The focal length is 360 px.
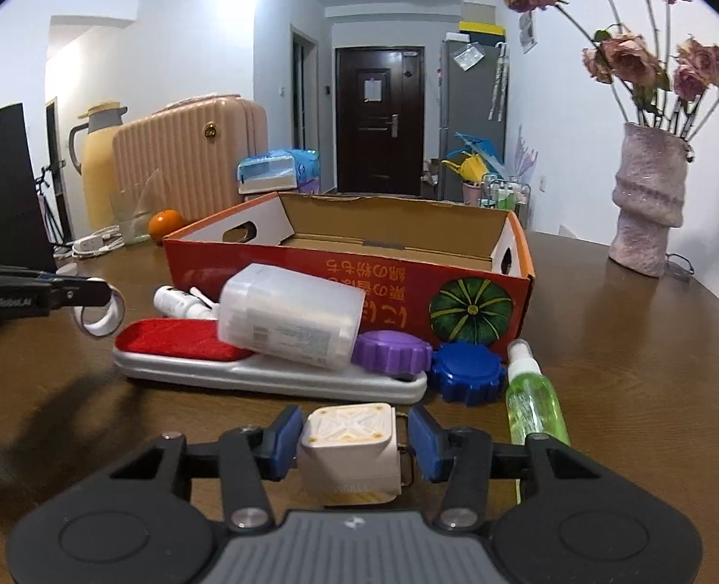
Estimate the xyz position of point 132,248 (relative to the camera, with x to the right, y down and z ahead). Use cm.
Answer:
(-40.2, -8.8, 54.1)

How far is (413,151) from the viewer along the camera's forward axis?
4.46 metres

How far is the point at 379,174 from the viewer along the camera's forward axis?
4.69m

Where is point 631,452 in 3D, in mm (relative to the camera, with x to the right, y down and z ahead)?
(176, 97, 161)

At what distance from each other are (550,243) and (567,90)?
1.24 meters

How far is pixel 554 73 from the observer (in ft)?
4.40

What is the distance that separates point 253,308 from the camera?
0.651ft

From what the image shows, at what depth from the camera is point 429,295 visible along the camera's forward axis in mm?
244

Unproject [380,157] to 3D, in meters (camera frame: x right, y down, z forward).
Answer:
(0.280, -1.830, 4.587)

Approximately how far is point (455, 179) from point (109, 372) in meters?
3.02

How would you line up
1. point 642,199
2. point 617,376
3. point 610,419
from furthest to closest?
point 642,199, point 617,376, point 610,419

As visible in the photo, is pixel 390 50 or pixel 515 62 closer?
pixel 515 62

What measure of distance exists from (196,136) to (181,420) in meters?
0.51

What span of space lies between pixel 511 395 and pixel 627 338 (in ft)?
0.67

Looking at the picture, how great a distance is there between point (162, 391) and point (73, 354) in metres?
0.14

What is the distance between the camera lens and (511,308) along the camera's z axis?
22.8 centimetres

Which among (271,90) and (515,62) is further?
(271,90)

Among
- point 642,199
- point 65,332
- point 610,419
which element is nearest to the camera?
point 610,419

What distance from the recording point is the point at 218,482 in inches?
5.95

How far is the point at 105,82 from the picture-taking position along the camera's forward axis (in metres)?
2.46

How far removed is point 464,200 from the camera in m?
2.75

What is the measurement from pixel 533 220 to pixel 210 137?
177.9 cm

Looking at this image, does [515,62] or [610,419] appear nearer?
[610,419]
